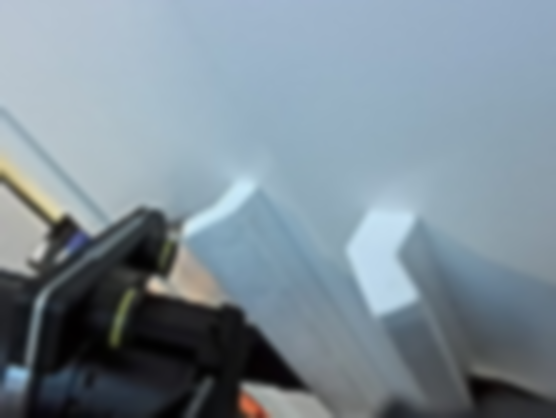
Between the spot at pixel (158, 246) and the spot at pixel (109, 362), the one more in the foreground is the spot at pixel (109, 362).
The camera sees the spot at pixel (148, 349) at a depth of 6.9 inches.
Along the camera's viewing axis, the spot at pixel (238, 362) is 7.1 inches out.
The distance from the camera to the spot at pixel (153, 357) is 6.8 inches.
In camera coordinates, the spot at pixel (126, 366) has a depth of 6.5 inches.
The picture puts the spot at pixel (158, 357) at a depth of 6.8 inches.
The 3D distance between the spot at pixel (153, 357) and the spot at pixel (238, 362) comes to 1.5 inches.
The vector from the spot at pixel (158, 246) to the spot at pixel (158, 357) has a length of 2.0 inches.
